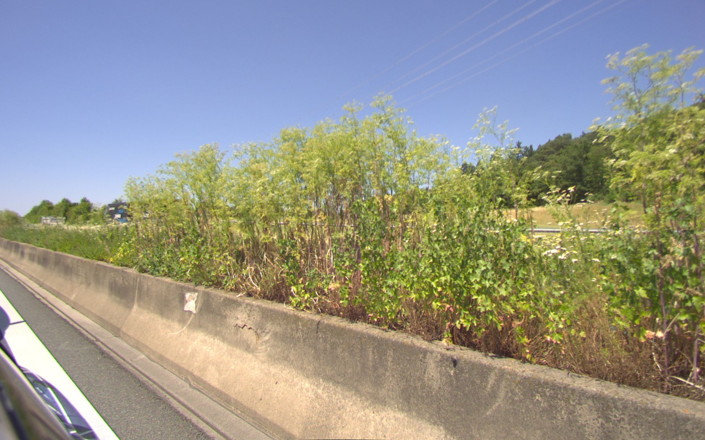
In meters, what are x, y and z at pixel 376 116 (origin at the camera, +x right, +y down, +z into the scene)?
(0.22, -0.75, 2.78)

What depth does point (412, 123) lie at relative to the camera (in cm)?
302

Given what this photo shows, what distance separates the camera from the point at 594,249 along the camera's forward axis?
86.3 inches

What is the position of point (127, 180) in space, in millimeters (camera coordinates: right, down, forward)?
(-3446, -584, 5741)

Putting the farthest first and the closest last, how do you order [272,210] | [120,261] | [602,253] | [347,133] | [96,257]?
[96,257] → [120,261] → [347,133] → [272,210] → [602,253]

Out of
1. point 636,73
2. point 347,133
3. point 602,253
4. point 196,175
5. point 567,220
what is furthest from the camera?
point 196,175

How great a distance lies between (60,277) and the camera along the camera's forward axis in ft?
27.0

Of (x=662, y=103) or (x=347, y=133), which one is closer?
(x=662, y=103)

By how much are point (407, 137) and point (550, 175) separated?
1.16 metres

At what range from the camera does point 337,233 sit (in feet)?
10.0

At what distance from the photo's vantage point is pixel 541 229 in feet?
6.66

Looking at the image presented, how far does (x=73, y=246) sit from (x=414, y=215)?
9043mm

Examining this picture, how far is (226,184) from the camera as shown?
413 cm

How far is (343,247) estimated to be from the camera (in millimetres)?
3028

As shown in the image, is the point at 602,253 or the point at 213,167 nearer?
the point at 602,253

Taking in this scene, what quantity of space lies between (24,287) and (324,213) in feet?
32.0

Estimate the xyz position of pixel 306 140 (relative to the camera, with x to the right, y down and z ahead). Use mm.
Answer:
(-482, -908, 4367)

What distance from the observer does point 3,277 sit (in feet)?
34.8

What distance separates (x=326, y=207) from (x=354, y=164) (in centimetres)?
81

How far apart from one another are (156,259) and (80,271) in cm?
355

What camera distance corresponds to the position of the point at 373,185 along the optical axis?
3.94m

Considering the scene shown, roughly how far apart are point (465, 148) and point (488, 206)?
1.83 ft
